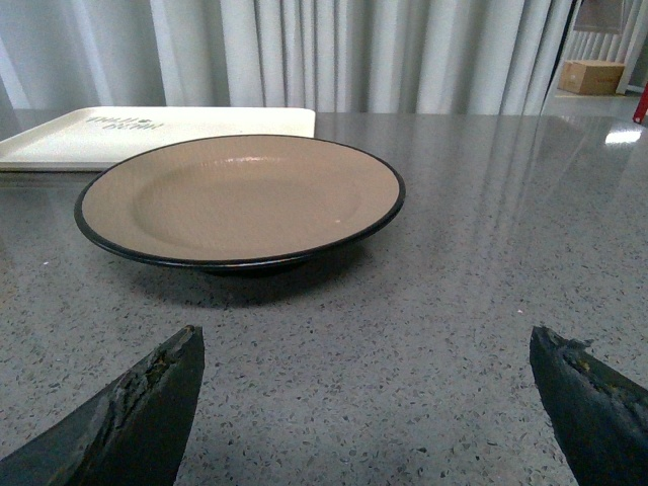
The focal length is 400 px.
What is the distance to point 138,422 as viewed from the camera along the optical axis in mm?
72

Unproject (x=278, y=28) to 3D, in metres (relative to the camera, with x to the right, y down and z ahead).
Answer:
(-0.072, -0.346, 0.632)

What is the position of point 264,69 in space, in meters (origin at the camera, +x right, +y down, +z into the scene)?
(-0.099, -0.297, 0.666)

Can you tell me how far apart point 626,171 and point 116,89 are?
0.768 metres

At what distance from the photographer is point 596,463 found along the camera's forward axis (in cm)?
7.8

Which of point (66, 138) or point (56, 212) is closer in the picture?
point (56, 212)

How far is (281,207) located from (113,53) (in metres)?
0.550

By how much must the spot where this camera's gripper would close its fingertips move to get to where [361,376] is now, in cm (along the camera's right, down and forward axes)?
(1.1, 4.1, 10.0)

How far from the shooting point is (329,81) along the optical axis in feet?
2.215

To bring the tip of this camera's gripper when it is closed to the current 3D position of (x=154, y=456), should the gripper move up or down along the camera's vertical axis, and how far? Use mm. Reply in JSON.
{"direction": "down", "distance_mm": 18}

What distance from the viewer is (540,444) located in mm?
169

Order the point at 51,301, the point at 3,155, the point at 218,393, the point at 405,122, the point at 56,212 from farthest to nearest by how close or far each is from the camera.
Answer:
1. the point at 405,122
2. the point at 3,155
3. the point at 56,212
4. the point at 51,301
5. the point at 218,393

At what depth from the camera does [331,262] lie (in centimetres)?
28.9

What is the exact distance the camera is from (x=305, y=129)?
58.2 centimetres

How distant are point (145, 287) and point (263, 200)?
116mm

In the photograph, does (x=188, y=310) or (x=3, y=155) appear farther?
(x=3, y=155)

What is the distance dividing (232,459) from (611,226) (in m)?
0.354

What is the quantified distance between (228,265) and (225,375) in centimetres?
5.4

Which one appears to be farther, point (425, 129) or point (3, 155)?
point (425, 129)

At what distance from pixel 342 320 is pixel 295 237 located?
0.246 feet

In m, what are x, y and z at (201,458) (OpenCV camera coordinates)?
(-0.050, 0.085, 0.163)

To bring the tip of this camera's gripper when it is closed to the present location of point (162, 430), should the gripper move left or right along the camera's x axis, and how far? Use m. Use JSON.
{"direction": "left", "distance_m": 0.040}

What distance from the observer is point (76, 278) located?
0.270 meters

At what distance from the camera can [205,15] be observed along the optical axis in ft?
2.138

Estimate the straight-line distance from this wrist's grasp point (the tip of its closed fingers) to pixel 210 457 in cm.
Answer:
10.4

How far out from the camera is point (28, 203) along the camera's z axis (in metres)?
0.374

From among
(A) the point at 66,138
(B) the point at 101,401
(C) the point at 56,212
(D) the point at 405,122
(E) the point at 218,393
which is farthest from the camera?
(D) the point at 405,122
